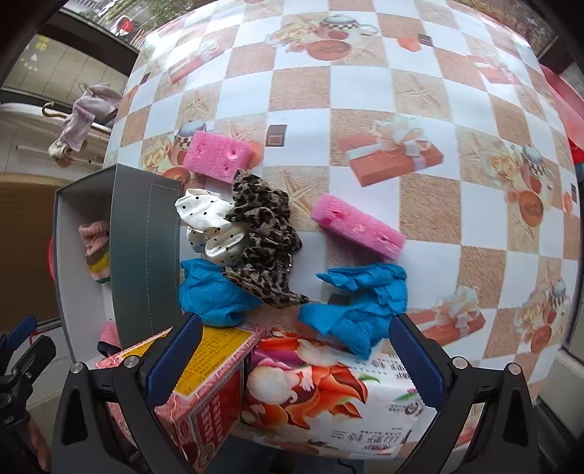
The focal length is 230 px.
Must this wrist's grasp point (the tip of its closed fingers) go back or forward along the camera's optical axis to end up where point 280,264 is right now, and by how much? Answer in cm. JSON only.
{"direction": "forward", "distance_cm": 4.0}

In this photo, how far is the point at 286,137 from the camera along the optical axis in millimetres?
203

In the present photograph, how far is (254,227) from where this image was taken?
0.158 metres

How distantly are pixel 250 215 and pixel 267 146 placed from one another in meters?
0.099

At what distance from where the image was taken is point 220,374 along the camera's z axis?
0.420ft

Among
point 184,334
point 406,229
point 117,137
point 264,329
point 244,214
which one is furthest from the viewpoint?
point 117,137

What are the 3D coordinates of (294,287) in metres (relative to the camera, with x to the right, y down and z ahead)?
(0.000, 0.036, 0.209)

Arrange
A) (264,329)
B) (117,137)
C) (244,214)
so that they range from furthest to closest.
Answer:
(117,137), (264,329), (244,214)

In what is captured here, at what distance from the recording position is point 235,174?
166mm

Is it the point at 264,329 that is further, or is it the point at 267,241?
the point at 264,329

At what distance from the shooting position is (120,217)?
149 millimetres

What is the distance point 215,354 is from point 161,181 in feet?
0.577

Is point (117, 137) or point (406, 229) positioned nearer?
point (406, 229)

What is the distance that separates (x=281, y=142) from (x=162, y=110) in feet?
0.667

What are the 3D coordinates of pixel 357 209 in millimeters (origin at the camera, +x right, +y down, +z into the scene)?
(44, -27, 151)

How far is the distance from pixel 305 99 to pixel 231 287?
0.197 meters

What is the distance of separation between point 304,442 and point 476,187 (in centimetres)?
29.3

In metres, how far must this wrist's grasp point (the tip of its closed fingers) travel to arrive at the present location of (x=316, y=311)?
0.035

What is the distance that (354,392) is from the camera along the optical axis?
138 millimetres

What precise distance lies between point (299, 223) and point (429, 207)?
123mm

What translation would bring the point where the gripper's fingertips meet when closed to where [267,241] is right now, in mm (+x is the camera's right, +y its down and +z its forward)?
(-19, -42, 25)

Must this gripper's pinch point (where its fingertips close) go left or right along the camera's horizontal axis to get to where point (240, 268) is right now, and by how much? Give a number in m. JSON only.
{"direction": "left", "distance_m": 0.039}

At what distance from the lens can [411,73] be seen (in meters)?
0.166

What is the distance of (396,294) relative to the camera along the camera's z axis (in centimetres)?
14.8

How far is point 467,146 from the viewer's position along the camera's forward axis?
16.1 cm

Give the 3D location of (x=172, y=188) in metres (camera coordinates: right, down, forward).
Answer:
(-0.134, -0.066, 0.215)

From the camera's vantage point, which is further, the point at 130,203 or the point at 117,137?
the point at 117,137
